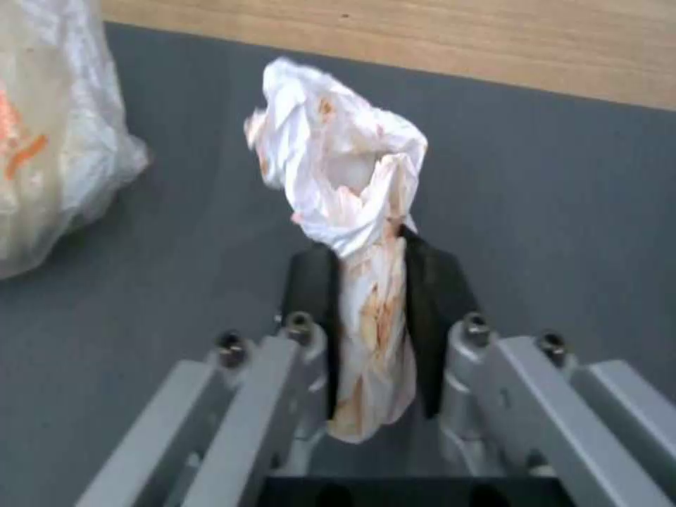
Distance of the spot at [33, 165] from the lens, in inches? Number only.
4.3
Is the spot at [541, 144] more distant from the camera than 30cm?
no
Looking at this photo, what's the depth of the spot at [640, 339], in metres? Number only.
0.124
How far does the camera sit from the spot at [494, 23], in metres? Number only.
0.189
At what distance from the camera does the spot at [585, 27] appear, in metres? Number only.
0.203
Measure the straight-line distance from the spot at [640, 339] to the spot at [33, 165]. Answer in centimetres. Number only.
21.1
